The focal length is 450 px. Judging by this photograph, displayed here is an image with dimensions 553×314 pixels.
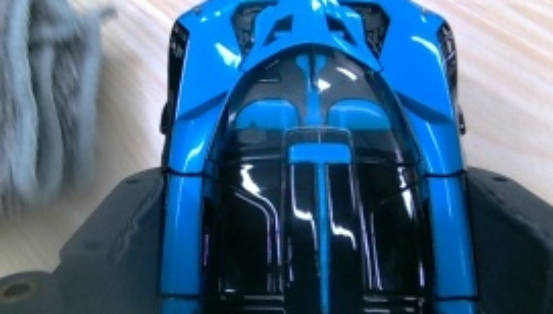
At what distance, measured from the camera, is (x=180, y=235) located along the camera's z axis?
78 mm

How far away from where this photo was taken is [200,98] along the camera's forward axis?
85 mm

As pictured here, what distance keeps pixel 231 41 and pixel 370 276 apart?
0.175 ft

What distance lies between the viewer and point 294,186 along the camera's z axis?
0.260 ft

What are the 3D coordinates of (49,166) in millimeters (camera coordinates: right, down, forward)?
(-79, 3, 152)

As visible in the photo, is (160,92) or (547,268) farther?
(160,92)

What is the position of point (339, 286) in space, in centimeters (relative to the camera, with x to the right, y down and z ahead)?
(1.1, 2.2, 7.6)

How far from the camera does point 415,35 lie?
0.300 ft

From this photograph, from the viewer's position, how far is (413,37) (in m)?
0.09

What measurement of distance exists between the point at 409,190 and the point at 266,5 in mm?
50

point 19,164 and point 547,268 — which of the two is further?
point 19,164

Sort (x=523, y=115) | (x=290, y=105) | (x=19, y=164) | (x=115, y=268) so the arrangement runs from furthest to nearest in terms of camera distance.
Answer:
(x=523, y=115) → (x=19, y=164) → (x=290, y=105) → (x=115, y=268)

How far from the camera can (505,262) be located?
73 mm

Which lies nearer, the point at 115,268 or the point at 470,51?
the point at 115,268

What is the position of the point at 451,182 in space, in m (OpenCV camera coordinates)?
(0.032, 0.005, 0.081)

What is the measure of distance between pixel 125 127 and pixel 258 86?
4.30 inches

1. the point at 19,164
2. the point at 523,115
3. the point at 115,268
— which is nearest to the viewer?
the point at 115,268

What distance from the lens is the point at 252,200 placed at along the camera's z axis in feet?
0.26

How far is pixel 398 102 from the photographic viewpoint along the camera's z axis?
0.280ft

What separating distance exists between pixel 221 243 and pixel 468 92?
0.14 m

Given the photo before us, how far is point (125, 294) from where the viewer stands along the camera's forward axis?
0.07m

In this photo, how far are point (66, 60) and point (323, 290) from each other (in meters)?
0.14
